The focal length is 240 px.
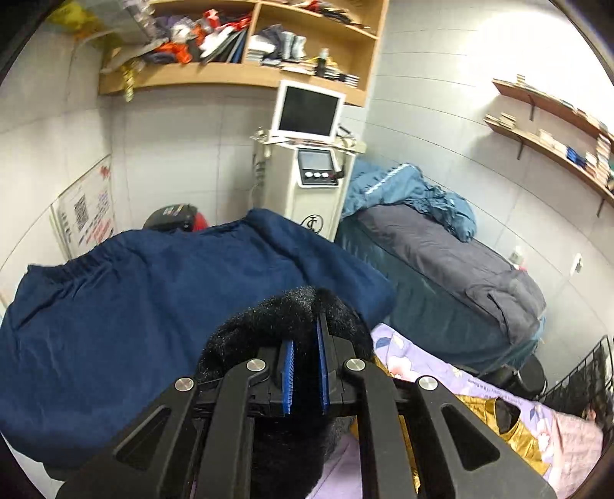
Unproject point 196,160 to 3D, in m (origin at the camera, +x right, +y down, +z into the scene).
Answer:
(-0.682, -0.600, 1.245)

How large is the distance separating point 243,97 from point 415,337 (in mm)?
1685

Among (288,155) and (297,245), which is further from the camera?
(288,155)

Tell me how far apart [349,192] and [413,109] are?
118.9 centimetres

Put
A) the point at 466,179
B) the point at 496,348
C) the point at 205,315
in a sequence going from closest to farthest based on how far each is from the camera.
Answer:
the point at 205,315
the point at 496,348
the point at 466,179

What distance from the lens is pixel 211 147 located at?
125.0 cm

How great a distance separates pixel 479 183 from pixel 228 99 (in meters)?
1.750

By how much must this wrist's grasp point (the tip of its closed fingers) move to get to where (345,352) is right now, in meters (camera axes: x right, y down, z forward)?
(0.015, 0.001, -0.047)

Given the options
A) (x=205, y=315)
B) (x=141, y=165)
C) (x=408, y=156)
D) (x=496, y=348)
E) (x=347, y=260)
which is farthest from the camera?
(x=408, y=156)

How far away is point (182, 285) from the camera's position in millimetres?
267

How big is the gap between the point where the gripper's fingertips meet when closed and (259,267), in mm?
215

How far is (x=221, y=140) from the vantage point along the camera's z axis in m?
1.254

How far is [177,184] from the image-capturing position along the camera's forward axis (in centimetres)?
126.6

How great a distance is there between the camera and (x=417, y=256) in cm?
109.7

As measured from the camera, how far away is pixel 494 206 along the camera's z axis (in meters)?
1.227

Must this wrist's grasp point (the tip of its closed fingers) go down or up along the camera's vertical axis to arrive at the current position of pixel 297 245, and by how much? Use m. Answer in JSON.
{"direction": "up", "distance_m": 0.056}

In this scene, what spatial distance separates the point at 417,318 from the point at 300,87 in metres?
1.296

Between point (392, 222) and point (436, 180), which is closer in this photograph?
point (392, 222)

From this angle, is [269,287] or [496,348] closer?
[269,287]

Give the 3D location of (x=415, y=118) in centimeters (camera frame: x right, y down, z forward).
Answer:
(96.1, -125.1, 168.0)

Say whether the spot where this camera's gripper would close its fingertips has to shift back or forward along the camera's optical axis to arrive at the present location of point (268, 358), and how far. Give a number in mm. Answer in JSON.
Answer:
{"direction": "back", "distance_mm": 48}

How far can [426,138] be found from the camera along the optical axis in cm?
163.4

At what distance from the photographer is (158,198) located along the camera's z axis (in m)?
1.246

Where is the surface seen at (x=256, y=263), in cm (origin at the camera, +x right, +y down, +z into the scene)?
(-7.3, 0.8, 33.7)

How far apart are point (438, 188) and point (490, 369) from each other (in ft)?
4.342

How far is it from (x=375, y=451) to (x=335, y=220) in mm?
1269

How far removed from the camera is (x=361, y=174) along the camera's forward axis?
4.983 feet
